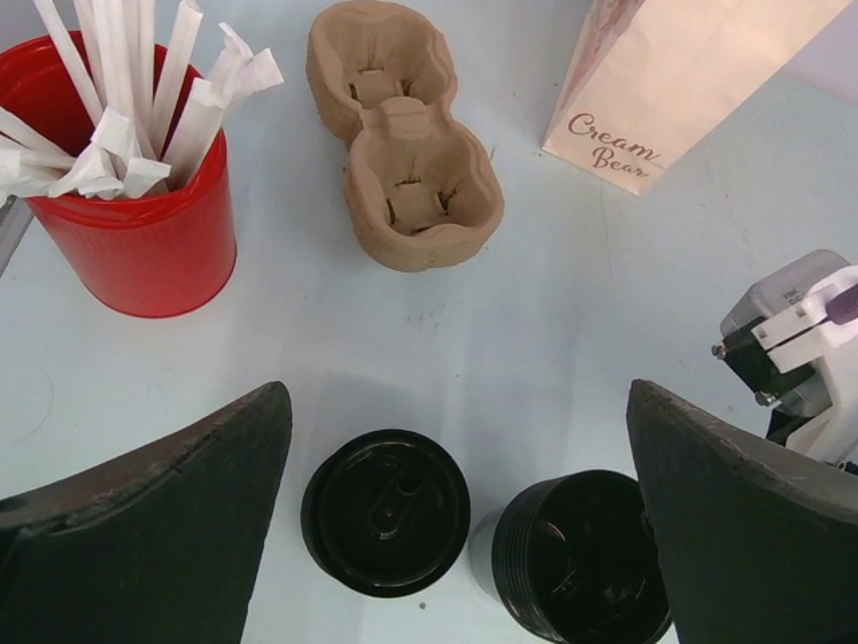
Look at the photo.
Knock the red cup located at (146, 247) into the brown pulp cup carrier located at (424, 195): which way does the brown pulp cup carrier located at (424, 195) go on camera, left or right?
1: right
2: left
1: right
Which of right or left would make the claim 'the red cup located at (146, 247) isn't on the gripper's ___' a lie, judging by the camera view?
1: right
2: left
2: left
Suppose the lens faces north horizontally: is the paper bag located at (676, 57) more to the west or east of the image centre?
1: east
2: west
1: east
Should someone push the black lid located at (388, 493) leftward, as the camera sees it, to bring it within the gripper's reach?
1: yes
2: no
2: no
Using a camera frame where z increases straight out from the lens, is the z value of the brown pulp cup carrier located at (424, 195) smaller than that of the red cup located at (146, 247)?
1: no
2: yes
1: no
Moving at the same steady speed straight from the camera, which could the gripper reach last, the red cup located at (146, 247) or the brown pulp cup carrier located at (424, 195)?
1: the brown pulp cup carrier
2: the red cup
1: the brown pulp cup carrier
